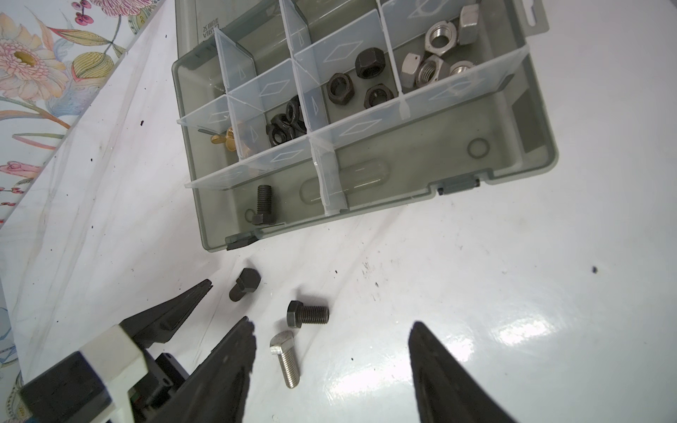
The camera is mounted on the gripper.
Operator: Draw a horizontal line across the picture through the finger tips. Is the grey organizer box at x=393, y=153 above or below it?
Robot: The grey organizer box at x=393, y=153 appears above the finger tips in the picture.
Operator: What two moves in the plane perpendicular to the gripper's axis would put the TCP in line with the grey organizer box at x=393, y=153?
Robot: Aligning the claw with the grey organizer box at x=393, y=153 in the end effector's frame takes 5.6 centimetres right and 2.8 centimetres up.
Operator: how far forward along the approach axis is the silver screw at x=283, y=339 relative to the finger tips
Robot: 10.2 centimetres along the approach axis.
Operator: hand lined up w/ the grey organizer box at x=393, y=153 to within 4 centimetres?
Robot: No.
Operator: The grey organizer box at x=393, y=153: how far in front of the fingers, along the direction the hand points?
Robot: 15.5 centimetres in the pointing direction.
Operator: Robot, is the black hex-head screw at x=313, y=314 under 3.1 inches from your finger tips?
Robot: No.
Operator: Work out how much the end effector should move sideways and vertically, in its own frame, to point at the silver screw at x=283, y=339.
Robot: To center the silver screw at x=283, y=339 on the tool axis, the gripper moves 5.2 centimetres left and 14.5 centimetres down.
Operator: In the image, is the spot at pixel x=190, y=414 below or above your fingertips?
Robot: In the image, the spot at pixel x=190, y=414 is below the fingertips.
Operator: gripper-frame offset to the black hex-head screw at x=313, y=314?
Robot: Move 1.9 centimetres left, 11.2 centimetres down and 10.3 centimetres forward.
